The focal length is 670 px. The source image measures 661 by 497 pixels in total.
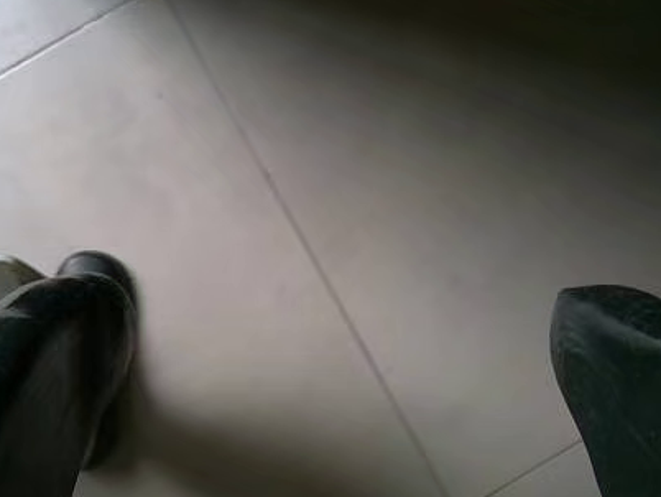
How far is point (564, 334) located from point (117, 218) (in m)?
0.556

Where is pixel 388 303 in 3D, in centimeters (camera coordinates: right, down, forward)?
(5.8, 5.5, 66.9)

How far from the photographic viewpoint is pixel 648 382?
3.07 inches

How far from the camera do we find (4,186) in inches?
22.80

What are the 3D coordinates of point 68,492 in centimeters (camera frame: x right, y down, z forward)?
(-3.4, 3.1, 8.1)

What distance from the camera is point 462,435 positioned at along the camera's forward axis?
701 mm

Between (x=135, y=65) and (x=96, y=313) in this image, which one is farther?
(x=135, y=65)

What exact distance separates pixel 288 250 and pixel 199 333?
117mm

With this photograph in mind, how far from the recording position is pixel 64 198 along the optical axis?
59.1 centimetres

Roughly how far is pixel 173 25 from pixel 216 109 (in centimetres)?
8.4

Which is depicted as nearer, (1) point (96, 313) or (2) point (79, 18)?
(1) point (96, 313)

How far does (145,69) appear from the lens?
1.952 feet

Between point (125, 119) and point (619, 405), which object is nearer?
point (619, 405)

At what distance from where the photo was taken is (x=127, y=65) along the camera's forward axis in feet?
1.941

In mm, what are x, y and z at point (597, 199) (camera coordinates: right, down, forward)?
(321, -58, 830)

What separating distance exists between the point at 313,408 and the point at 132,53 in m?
0.383

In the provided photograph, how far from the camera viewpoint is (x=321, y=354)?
25.85 inches

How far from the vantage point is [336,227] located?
64.9 centimetres

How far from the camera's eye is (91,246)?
1.968ft

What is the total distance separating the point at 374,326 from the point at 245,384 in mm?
140

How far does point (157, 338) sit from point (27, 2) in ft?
1.070
